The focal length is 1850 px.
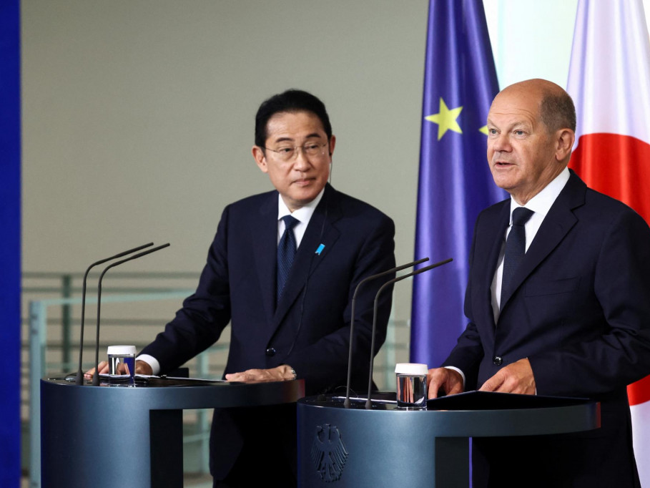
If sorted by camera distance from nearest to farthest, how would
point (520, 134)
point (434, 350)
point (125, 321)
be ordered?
point (520, 134), point (434, 350), point (125, 321)

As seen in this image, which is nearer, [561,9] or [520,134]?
[520,134]

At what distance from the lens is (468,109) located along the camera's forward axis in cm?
671

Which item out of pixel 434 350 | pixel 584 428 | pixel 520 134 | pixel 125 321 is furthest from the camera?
pixel 125 321

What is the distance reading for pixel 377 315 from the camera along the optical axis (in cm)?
475

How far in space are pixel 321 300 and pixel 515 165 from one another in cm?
92

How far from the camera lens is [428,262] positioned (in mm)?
6679

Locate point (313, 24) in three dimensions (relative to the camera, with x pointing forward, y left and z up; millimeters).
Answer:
(16453, 102, 1945)

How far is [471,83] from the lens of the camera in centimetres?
671

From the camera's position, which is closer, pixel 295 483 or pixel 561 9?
pixel 295 483

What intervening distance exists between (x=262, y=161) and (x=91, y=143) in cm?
1198

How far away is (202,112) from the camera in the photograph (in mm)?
16719

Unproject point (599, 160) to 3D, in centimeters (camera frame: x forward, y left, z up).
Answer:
(622, -92, 28)

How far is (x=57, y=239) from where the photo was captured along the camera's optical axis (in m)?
17.0

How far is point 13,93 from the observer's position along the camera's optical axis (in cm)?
689

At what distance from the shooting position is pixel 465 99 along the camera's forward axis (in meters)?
6.71

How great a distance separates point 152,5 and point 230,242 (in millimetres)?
11629

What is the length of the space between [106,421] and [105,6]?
13.0 metres

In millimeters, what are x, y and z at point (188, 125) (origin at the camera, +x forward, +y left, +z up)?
(16751, 1234, 1069)

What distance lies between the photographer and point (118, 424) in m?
4.05

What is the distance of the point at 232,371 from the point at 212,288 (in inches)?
13.9

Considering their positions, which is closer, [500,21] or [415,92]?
[500,21]

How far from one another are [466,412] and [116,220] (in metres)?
14.0
